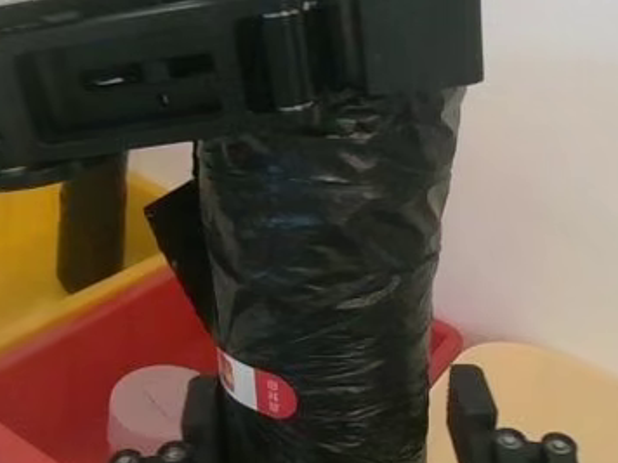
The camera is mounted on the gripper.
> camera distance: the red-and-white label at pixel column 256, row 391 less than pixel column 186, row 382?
Yes.
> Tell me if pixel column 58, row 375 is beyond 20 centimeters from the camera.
Yes.
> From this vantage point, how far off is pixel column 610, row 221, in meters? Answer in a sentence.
Along the camera's viewing axis, pixel column 610, row 221 is 0.375 meters out.
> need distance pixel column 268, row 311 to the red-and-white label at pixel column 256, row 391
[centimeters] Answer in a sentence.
Between pixel column 268, row 311 and the red-and-white label at pixel column 256, row 391, the distance is 2.0 centimeters.
